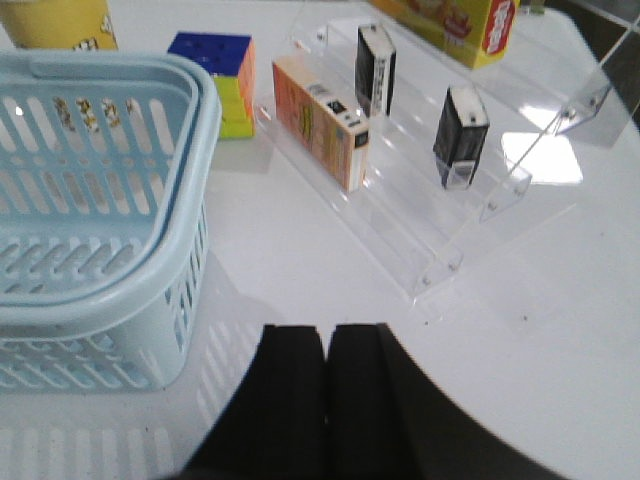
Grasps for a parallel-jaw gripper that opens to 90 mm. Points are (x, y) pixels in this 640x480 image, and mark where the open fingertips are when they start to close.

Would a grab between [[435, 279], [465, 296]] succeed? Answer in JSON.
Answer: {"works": false, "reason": "misses"}

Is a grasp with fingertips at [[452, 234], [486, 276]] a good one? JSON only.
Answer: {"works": false, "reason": "slips"}

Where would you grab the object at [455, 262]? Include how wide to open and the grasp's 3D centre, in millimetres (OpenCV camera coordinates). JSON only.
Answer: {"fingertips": [[434, 260], [471, 268]], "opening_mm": 35, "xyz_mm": [129, 34, 469]}

